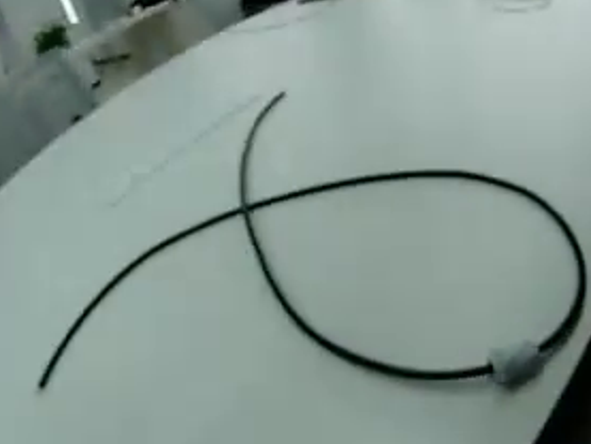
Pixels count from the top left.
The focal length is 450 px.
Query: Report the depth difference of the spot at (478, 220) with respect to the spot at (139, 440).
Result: roughly 5.6 centimeters
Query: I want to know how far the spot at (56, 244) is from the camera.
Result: roughly 57.2 centimeters
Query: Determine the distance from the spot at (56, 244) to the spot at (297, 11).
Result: roughly 91.1 centimeters
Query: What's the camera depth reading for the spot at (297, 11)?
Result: roughly 117.0 centimeters
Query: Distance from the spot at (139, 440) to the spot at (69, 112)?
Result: roughly 127.8 centimeters
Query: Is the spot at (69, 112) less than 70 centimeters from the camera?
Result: no
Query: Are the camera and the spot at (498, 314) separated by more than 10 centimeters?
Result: yes
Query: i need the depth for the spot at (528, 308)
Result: roughly 26.7 centimeters
